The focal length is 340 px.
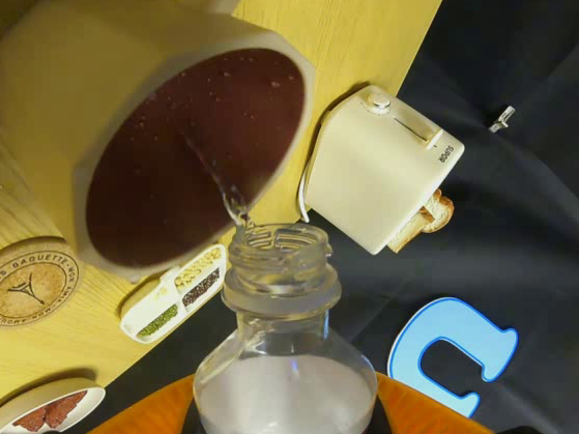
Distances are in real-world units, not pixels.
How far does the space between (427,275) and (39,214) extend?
71.1 cm

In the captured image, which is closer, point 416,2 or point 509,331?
point 416,2

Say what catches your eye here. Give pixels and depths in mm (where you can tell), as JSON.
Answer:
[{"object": "clear plastic bottle", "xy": [285, 394]}, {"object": "cream faceted cup", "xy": [153, 145]}, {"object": "cream toaster", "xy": [381, 168], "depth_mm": 365}]

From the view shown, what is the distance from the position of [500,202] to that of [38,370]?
1.032 m

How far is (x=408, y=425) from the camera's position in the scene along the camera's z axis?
0.271 ft

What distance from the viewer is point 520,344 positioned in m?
0.633

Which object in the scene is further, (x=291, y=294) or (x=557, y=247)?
(x=557, y=247)

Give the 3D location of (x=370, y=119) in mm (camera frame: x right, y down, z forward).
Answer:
(93, -130, 371)

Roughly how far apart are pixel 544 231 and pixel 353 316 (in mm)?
654

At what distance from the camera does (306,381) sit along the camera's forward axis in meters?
0.088

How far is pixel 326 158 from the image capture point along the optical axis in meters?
0.415

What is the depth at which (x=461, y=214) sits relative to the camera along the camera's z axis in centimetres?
77.1

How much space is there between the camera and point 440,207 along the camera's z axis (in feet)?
1.492

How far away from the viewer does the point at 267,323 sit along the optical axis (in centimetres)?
9.0

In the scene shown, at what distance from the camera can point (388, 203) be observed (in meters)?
0.393

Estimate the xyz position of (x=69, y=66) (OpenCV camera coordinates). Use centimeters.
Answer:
(-4.3, -3.5, 5.0)

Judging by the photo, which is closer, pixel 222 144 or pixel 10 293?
pixel 222 144

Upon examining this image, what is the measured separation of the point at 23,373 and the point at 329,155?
0.446m
